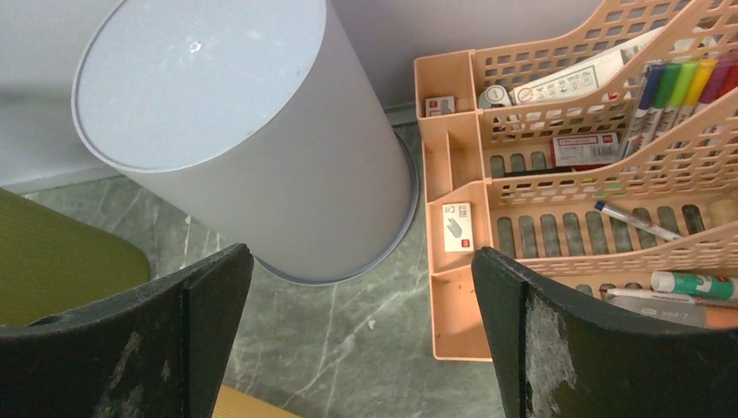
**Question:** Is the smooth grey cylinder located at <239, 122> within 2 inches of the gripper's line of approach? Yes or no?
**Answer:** No.

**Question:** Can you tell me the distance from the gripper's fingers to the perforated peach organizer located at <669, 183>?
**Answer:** About 376 millimetres.

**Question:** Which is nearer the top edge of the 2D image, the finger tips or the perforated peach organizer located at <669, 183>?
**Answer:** The perforated peach organizer located at <669, 183>.

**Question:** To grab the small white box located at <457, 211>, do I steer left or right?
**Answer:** Right.

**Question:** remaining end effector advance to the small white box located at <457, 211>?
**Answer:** About 181 millimetres.

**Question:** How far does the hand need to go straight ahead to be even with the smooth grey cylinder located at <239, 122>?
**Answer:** About 102 millimetres.

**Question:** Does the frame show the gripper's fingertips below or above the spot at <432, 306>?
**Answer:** Above.

